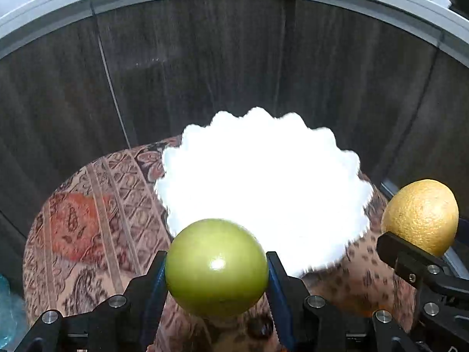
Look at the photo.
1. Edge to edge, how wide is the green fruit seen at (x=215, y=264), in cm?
4.4 cm
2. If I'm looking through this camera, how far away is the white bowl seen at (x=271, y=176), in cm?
36.3 cm
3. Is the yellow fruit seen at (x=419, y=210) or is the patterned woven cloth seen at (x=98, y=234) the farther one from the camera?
the patterned woven cloth
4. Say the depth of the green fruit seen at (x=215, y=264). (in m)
0.089 m
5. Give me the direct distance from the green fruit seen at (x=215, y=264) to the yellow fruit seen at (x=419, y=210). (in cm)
11.4 cm
